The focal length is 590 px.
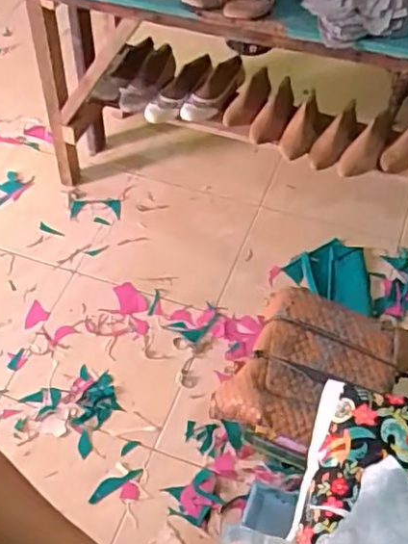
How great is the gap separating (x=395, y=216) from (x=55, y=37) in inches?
39.76

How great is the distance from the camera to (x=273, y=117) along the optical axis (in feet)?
5.494

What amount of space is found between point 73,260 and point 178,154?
519mm

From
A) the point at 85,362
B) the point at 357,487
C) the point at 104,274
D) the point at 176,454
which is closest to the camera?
the point at 357,487

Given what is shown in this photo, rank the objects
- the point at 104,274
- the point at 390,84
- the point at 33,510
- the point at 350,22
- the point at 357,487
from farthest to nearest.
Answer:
1. the point at 390,84
2. the point at 104,274
3. the point at 350,22
4. the point at 357,487
5. the point at 33,510

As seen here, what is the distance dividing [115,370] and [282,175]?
750 millimetres

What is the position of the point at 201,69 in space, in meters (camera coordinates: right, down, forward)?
(-0.011, -0.556, 1.755)

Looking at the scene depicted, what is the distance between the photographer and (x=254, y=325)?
154.0 cm

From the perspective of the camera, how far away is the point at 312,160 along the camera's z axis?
5.221 feet

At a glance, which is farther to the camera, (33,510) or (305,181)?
(305,181)

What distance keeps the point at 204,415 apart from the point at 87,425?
279 mm

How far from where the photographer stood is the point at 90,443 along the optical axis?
4.366 ft

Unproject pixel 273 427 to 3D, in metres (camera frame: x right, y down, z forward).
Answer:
(0.130, 0.291, 1.085)

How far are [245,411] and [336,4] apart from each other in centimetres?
77.1

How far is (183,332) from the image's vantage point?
1524mm

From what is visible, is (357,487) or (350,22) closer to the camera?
(357,487)

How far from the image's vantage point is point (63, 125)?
1.703 m

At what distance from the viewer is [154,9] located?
4.364 feet

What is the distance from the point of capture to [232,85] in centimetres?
165.9

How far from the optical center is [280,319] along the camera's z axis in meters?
1.219

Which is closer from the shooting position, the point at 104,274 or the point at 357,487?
the point at 357,487

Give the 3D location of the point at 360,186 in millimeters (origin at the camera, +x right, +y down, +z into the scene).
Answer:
(399, -213, 1597)

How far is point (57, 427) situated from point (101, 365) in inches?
7.58
